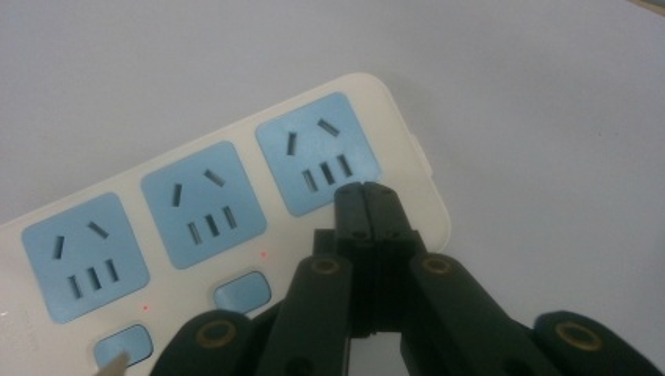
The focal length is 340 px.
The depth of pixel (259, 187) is 11.4 cm.
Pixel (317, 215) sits 11.3 cm from the camera.
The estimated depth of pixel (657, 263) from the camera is 14.5 cm.
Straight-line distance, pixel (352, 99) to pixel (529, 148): 8.6 cm.
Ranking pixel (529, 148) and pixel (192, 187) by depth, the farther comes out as pixel (529, 148).
